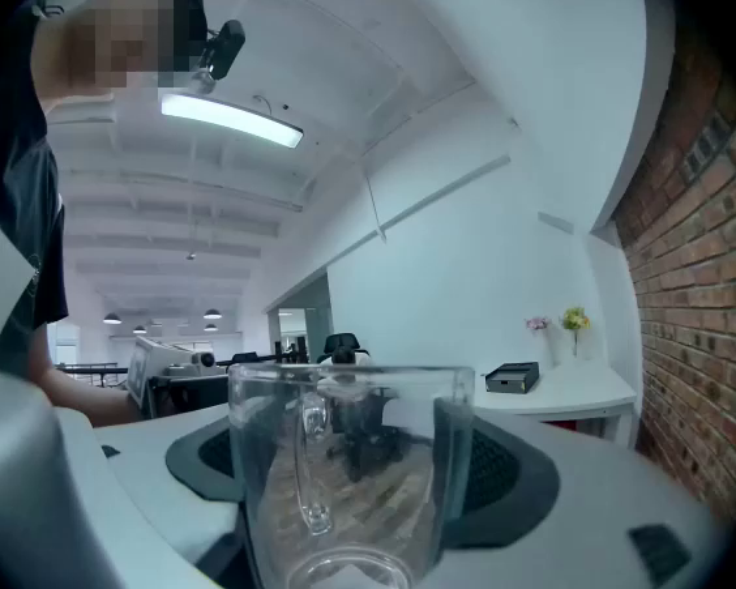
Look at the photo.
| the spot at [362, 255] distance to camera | 212 centimetres |
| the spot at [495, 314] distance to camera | 119 centimetres |
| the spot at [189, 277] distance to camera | 403 centimetres |
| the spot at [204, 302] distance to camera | 491 centimetres |
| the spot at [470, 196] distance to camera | 131 centimetres |
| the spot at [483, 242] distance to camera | 125 centimetres |
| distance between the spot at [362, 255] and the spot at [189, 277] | 496 centimetres |
